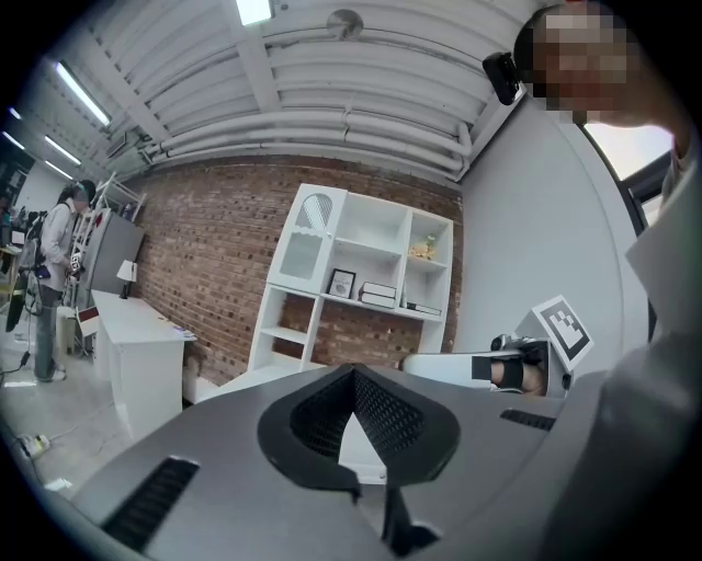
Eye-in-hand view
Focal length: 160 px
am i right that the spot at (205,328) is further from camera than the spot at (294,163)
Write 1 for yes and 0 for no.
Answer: 0
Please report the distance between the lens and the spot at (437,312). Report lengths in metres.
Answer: about 0.85 m
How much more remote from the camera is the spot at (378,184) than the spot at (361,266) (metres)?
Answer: about 0.22 m
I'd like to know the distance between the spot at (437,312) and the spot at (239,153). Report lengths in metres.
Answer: about 2.43 m
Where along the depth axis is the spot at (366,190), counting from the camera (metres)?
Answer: about 1.32 m
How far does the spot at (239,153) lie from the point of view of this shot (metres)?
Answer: about 1.37 m
